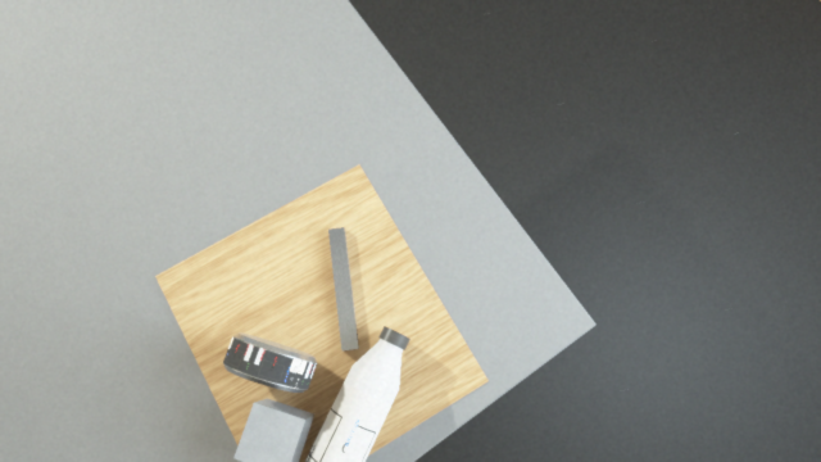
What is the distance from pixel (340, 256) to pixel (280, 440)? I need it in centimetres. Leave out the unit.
19.2

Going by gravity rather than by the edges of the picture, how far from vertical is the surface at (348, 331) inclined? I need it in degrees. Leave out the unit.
89

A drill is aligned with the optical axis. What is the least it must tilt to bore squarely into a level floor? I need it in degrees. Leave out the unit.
13

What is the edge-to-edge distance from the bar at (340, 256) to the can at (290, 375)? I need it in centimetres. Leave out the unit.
3.0

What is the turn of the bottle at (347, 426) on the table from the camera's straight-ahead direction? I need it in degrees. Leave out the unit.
25

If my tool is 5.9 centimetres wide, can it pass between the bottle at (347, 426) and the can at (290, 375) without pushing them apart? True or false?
false

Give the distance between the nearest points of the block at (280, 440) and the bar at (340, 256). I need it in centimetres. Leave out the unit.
6.9

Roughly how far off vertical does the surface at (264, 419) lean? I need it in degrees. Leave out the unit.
90

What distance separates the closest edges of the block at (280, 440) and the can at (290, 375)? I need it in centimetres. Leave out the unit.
2.1

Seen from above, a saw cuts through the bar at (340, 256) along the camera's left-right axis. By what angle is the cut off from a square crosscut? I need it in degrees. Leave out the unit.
9

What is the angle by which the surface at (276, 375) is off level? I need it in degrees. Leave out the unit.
25

